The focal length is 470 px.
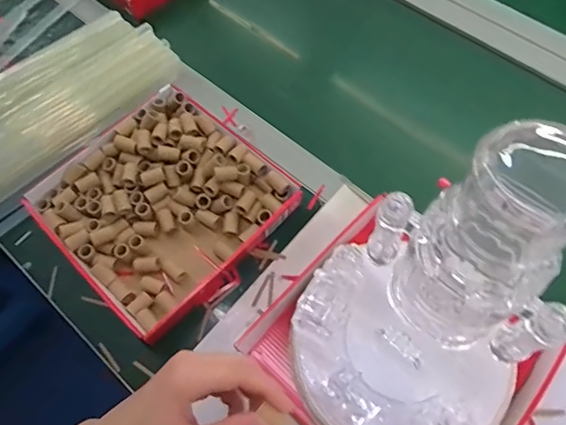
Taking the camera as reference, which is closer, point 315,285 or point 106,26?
point 315,285

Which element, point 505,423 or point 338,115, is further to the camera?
point 338,115

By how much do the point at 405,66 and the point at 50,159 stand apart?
78.8 centimetres

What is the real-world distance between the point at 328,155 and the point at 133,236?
0.68m

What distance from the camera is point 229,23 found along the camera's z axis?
87.0 centimetres

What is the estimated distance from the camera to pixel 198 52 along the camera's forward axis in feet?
2.82

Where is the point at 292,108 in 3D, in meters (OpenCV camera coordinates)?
(0.021, -0.238, 1.068)

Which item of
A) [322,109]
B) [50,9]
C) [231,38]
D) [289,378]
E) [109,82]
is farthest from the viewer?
[322,109]

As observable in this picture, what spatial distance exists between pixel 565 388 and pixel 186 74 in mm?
599

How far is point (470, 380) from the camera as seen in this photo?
428 mm

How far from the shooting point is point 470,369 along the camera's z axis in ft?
1.41

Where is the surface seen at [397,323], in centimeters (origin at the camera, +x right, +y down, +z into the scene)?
(10.9, 10.6, 44.4)

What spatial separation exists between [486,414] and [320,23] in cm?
83.5

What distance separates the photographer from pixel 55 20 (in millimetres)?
762

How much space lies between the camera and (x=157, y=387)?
0.33 meters

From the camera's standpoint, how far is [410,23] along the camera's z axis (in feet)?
3.32

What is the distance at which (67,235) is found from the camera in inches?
21.53

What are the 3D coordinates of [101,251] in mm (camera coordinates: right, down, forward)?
(-212, 46, 545)

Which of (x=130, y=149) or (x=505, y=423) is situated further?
(x=130, y=149)

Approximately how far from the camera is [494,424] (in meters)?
0.42

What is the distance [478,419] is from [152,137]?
460 mm

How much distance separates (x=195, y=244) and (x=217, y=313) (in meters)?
0.09

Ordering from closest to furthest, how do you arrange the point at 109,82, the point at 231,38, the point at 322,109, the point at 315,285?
1. the point at 315,285
2. the point at 109,82
3. the point at 231,38
4. the point at 322,109
